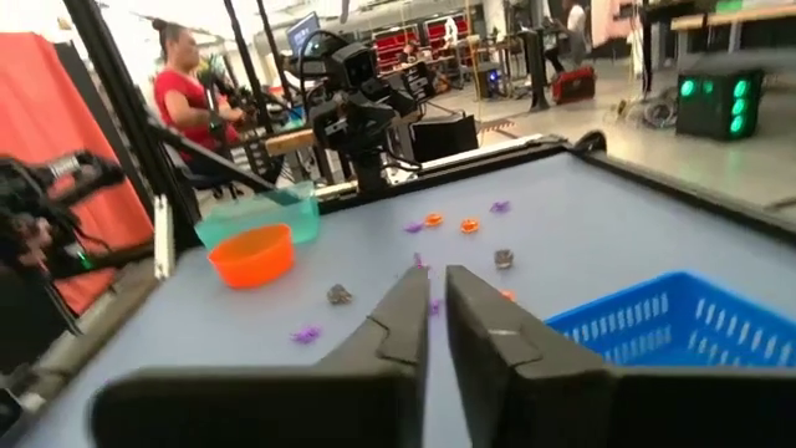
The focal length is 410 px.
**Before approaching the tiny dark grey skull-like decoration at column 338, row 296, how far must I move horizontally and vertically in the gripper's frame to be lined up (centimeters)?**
7.3 cm to the left and 17.6 cm down

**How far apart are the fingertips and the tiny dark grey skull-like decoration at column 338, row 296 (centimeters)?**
34.8 cm

